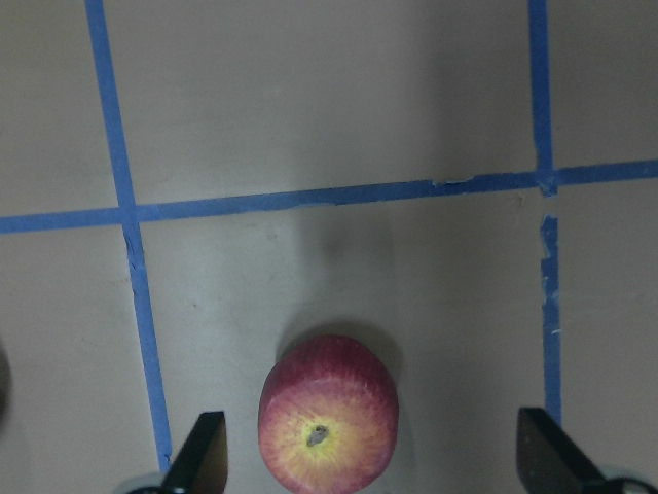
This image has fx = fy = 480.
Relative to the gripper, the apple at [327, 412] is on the left.
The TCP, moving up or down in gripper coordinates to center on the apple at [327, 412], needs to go 27 mm down.
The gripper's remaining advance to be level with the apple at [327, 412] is 63 mm.
